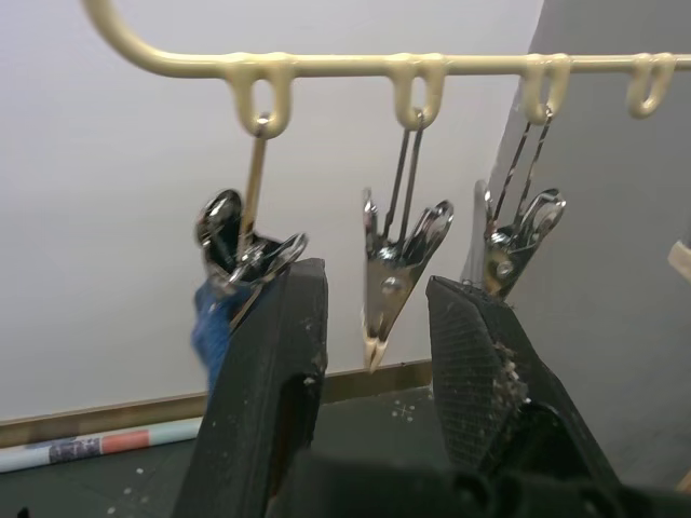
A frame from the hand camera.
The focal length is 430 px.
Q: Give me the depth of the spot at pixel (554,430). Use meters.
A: 0.062 m
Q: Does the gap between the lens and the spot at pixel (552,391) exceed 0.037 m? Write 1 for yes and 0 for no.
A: 1
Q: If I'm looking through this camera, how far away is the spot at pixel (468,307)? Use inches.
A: 3.2 in
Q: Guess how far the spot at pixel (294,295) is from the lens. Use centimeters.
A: 7.9 cm
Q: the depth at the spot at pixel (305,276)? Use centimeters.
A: 8.5 cm
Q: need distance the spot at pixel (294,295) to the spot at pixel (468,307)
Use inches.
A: 1.3 in
